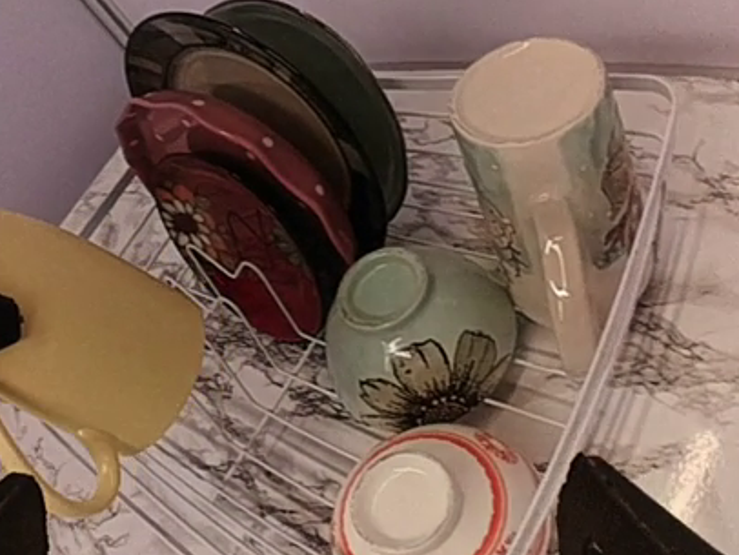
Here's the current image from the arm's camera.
<question>From the wrist camera's view, which side of the yellow mug at pixel (102, 364) faces away from the gripper: left or right?
A. left
B. right</question>
<answer>A. left</answer>
<question>Where would the flowered plate at pixel (221, 226) land, top or bottom, once the image is given a quarter-turn counterclockwise?
A. top
B. bottom</question>
<answer>B. bottom</answer>
